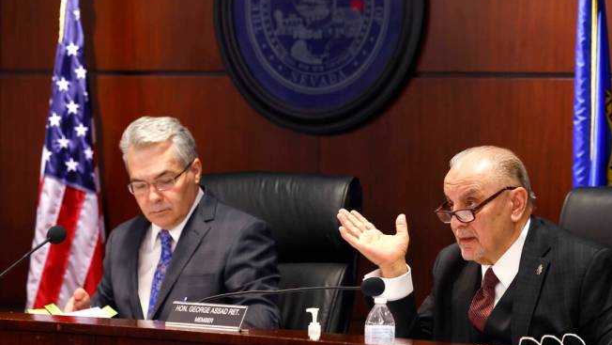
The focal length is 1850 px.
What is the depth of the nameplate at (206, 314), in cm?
436.5
